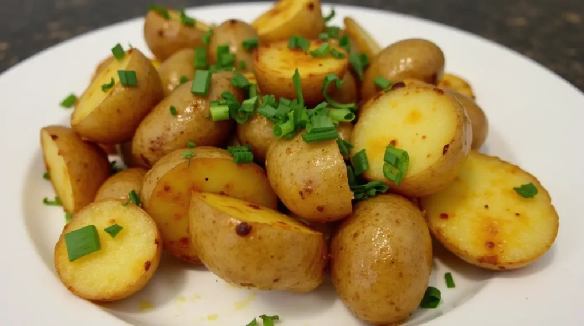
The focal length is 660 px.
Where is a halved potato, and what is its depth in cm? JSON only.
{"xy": [491, 216], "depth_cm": 24.3}
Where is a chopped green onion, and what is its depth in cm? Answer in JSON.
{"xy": [81, 242], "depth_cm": 22.9}
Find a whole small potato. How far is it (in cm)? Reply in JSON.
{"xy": [405, 64], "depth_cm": 27.3}
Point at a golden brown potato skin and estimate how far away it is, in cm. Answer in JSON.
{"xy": [185, 121], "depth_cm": 24.7}
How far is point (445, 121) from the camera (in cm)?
23.2
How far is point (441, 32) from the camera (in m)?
0.364
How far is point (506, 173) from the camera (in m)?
0.256
